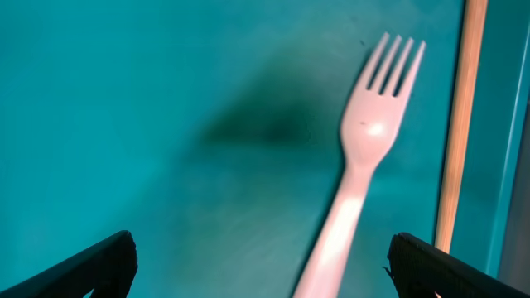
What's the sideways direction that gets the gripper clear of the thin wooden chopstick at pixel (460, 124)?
left
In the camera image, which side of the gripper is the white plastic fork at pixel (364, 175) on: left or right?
right
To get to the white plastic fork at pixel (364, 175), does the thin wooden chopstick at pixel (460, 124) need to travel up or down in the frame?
down
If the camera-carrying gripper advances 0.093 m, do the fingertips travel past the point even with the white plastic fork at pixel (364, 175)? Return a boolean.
true
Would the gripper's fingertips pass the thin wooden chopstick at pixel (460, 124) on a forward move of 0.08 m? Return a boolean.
true
